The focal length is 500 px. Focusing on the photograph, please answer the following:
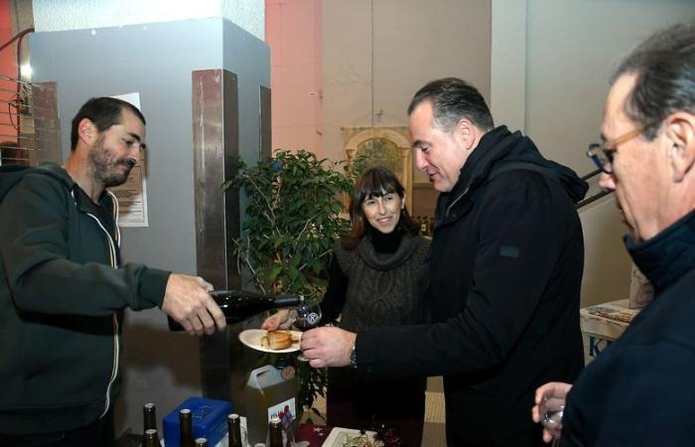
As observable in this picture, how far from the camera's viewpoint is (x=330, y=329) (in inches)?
56.2

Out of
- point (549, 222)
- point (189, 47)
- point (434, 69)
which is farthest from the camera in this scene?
point (434, 69)

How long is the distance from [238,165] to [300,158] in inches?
11.9

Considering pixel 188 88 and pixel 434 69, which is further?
pixel 434 69

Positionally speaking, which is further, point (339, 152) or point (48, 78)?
point (339, 152)

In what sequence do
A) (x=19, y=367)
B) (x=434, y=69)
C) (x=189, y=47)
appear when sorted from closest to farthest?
(x=19, y=367), (x=189, y=47), (x=434, y=69)

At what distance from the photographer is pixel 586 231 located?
430cm

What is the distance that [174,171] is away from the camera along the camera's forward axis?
243 cm

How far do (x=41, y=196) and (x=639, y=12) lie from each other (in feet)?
16.1

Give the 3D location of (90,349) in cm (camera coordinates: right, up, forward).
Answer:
(-85, -42, 166)

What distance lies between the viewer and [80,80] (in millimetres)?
2471

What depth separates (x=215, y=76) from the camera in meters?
2.30

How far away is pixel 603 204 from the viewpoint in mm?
4164

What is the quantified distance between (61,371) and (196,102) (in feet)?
4.23

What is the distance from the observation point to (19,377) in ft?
5.12

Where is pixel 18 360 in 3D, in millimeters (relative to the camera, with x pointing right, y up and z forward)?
(-1018, -422, 1556)

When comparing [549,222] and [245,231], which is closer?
[549,222]

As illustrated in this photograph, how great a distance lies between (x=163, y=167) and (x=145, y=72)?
17.9 inches

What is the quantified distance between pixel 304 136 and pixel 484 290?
5.26 meters

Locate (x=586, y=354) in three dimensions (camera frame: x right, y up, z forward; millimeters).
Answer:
(1449, -792, 3053)

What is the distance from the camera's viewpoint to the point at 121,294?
1289 millimetres

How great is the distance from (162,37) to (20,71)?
139 centimetres

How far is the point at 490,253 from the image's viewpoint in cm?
124
